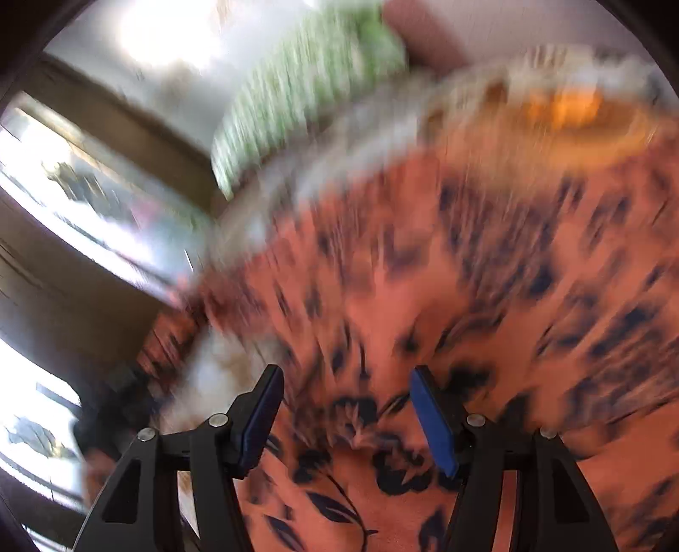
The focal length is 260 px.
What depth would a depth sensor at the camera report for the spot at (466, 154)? It's 16 cm away.
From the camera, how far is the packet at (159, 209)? I'd need a view that shows the packet, and this one doesn't.
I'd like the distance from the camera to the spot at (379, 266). About 17 cm from the camera.
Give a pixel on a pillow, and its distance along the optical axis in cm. (306, 85), 31 cm
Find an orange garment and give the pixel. (467, 297)
